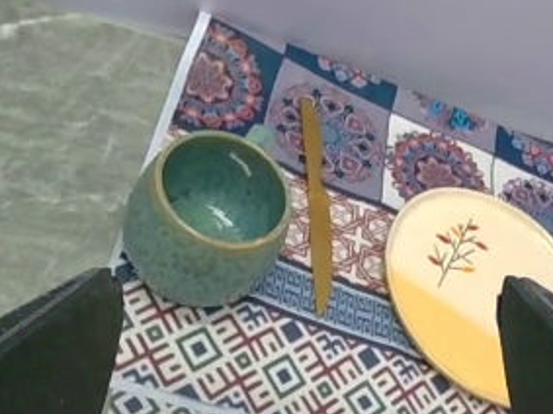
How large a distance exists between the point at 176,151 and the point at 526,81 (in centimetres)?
39.2

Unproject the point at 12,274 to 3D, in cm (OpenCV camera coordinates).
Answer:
(-16.7, 4.3, 50.3)

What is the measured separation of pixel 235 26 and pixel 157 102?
0.114 metres

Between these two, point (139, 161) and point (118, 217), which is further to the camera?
point (139, 161)

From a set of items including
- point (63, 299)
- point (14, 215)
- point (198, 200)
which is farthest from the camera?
point (198, 200)

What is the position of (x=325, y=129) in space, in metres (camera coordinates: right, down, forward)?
(0.044, -0.069, 0.680)

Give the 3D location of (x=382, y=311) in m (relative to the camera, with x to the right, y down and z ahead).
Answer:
(0.082, 0.081, 0.590)

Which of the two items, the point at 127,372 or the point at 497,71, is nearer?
the point at 127,372

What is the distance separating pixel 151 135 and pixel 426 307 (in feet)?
0.838

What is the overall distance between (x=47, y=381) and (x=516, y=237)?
620mm

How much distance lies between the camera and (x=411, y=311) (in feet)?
1.944

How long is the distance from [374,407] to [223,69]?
0.315 m

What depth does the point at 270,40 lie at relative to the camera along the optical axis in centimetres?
70.0

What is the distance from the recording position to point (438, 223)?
2.155 feet

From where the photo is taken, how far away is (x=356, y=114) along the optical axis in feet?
2.319

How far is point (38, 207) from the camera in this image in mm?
536

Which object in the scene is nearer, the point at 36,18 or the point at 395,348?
the point at 395,348

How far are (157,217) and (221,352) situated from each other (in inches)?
4.28

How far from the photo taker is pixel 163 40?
2.215 ft

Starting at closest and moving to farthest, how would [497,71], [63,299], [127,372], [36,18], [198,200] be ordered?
[63,299] < [127,372] < [198,200] < [36,18] < [497,71]

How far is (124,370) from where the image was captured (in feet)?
1.610

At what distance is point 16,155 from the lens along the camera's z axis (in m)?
0.554

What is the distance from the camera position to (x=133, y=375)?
49.2 cm
